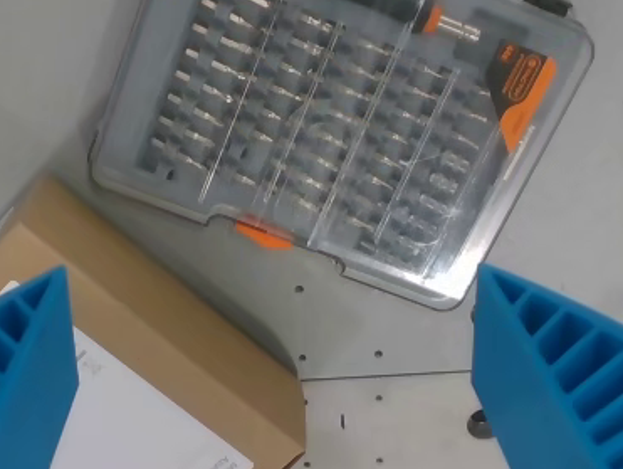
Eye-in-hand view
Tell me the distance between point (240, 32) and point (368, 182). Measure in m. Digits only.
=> 0.081
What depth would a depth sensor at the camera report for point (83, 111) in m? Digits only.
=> 0.428
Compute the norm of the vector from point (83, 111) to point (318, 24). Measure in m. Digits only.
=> 0.106
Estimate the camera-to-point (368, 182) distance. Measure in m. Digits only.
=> 0.426
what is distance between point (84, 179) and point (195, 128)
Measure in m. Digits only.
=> 0.058
